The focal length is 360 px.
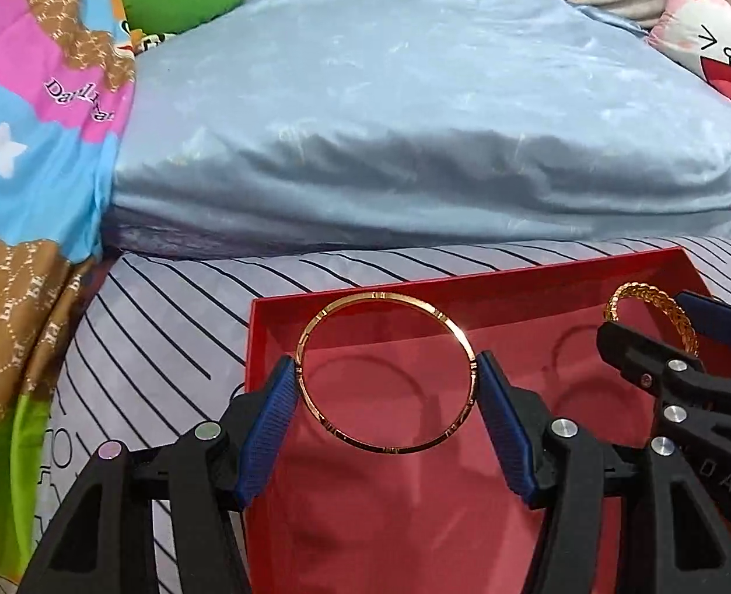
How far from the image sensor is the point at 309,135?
0.802 feet

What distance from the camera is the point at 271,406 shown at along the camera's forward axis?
9.2 cm

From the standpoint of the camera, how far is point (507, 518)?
13.2 centimetres

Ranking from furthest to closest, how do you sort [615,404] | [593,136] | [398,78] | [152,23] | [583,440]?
[152,23]
[398,78]
[593,136]
[615,404]
[583,440]

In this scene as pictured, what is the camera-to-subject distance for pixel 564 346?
17.6 centimetres

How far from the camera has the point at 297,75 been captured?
30.8 centimetres

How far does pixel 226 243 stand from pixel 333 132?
0.145 m

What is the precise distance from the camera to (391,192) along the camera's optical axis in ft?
0.919

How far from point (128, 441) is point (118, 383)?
3.9 cm

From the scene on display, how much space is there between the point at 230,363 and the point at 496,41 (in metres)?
0.508

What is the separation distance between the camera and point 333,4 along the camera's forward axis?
1.747 feet

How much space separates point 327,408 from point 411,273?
3.68 inches

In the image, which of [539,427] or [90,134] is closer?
[539,427]

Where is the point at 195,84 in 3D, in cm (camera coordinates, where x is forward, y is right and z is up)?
(32.1, -19.8, 23.5)

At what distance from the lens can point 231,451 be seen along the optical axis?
7.4 centimetres

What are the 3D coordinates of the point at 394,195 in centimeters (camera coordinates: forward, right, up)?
(28.3, 2.4, 8.2)

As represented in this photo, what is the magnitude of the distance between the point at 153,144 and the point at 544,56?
48.2cm

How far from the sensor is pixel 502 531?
5.07 inches

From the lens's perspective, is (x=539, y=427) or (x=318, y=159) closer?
(x=539, y=427)

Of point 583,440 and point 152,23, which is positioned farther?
point 152,23

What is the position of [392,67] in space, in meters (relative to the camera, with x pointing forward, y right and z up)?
(0.312, 0.026, 0.233)

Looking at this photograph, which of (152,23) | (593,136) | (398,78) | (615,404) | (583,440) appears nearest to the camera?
(583,440)

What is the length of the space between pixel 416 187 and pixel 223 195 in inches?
6.23
